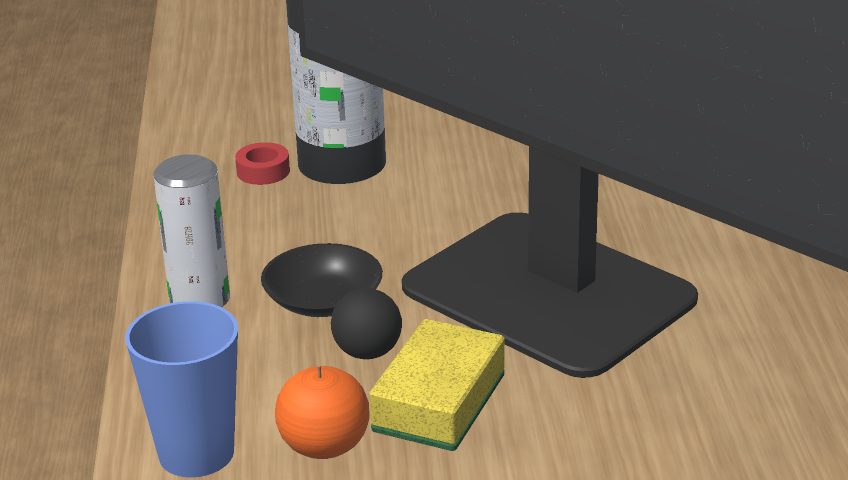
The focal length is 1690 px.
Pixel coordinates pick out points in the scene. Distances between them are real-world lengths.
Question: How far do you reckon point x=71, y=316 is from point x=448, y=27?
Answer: 1.68 metres

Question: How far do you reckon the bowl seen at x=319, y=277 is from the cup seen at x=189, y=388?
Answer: 0.30 metres

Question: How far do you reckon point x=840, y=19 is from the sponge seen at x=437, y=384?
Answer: 0.41 metres

